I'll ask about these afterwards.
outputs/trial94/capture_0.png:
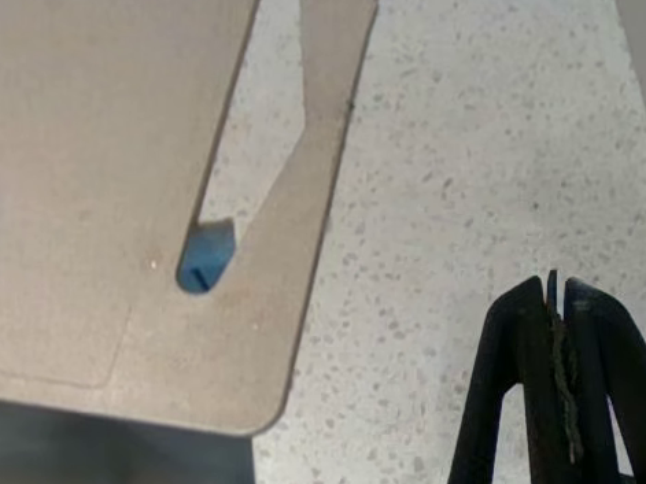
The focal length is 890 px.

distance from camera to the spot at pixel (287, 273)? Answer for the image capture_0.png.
32.6 cm
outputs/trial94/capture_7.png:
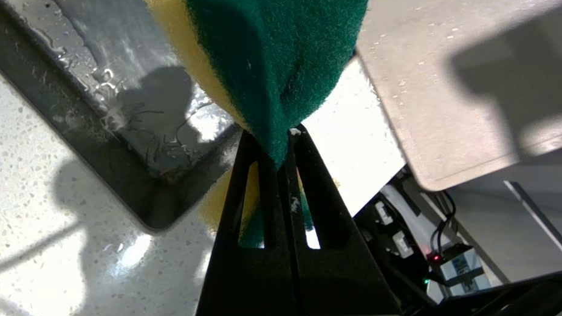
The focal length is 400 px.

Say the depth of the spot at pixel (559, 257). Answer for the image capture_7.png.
94.3 cm
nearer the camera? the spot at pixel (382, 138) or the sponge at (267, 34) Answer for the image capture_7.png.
the sponge at (267, 34)
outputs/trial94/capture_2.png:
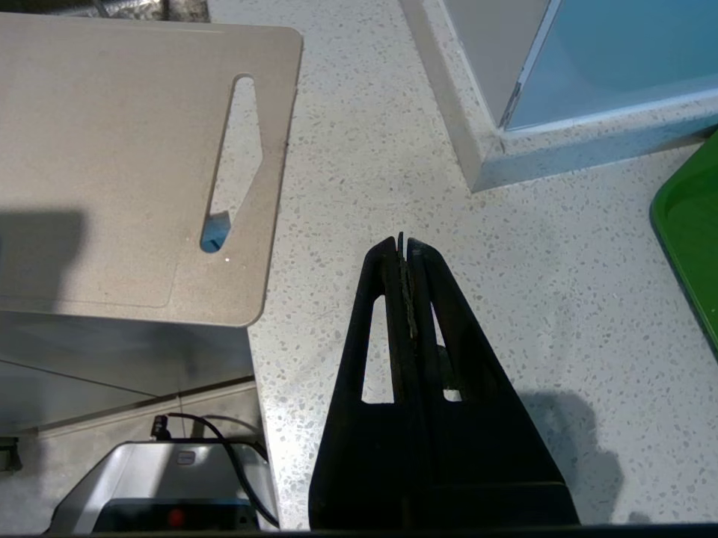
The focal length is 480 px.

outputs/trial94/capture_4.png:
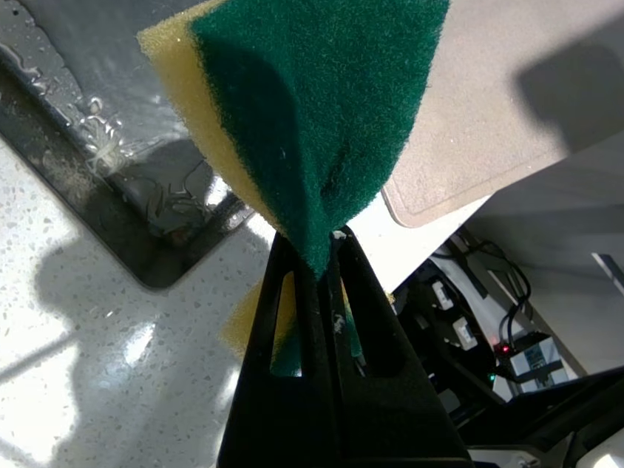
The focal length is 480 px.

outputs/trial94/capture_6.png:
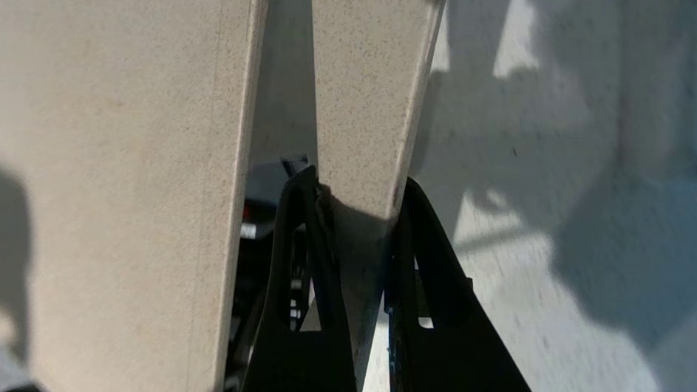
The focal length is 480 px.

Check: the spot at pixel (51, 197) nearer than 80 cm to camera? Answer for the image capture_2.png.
yep
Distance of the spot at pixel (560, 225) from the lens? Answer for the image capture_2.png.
31.6 cm
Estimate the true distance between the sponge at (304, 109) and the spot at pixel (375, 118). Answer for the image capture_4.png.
1.4 cm
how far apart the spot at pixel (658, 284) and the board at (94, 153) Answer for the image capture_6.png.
29.1 cm
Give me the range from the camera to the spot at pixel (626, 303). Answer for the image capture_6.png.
28.1 cm
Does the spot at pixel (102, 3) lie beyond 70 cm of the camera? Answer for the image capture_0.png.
nope
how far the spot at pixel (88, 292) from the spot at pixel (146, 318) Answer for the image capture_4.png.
3.7 cm
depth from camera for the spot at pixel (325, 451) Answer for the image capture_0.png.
29.7 cm
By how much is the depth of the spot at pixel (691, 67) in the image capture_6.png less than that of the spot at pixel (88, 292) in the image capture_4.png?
7.7 cm
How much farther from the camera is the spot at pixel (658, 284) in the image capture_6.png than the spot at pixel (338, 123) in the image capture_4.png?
19.2 cm
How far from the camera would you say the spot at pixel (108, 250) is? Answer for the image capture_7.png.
29.8 cm
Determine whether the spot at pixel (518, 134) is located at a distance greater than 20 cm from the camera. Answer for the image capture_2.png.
yep
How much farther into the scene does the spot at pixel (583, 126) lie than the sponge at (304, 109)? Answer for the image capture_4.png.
27.0 cm
